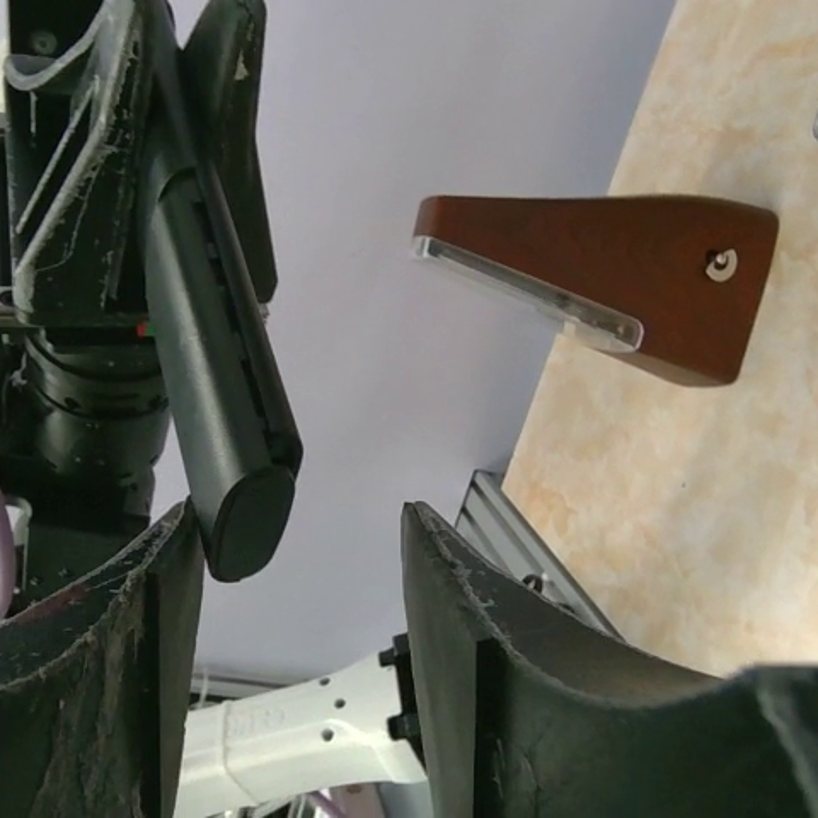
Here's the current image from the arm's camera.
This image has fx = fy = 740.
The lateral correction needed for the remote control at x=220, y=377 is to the left.
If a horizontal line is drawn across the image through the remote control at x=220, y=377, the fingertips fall below it.
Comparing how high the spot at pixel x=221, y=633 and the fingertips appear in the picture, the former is lower.
